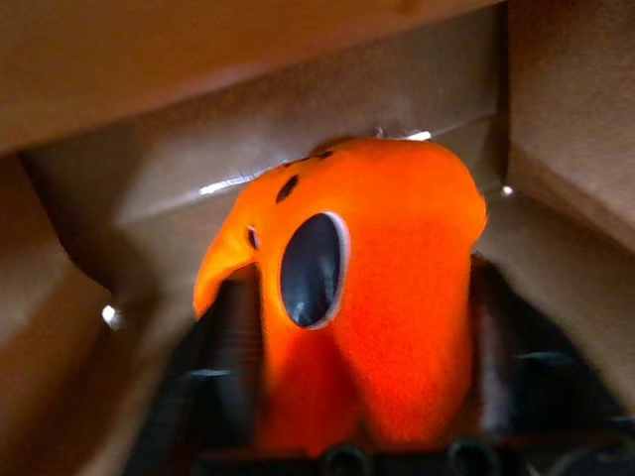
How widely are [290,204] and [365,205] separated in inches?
0.74

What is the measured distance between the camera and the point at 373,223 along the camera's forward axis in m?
0.078

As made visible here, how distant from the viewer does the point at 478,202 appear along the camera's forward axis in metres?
0.088

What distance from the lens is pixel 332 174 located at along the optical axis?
8.8 centimetres

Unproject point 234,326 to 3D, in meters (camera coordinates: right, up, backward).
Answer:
(-0.016, -0.018, -0.079)

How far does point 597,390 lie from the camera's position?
64 millimetres

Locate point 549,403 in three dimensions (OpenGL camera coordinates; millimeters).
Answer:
(41, -29, -67)

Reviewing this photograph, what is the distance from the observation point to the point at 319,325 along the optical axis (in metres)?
0.075

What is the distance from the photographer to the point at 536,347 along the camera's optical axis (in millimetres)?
70

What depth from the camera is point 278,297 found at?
0.081 meters

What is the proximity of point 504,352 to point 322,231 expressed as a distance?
4.1 centimetres

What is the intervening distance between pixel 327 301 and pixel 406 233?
21 millimetres

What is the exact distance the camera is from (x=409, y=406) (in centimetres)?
7.1

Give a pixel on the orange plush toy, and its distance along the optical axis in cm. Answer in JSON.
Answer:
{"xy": [367, 298], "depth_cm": 7.4}

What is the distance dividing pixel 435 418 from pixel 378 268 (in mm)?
29
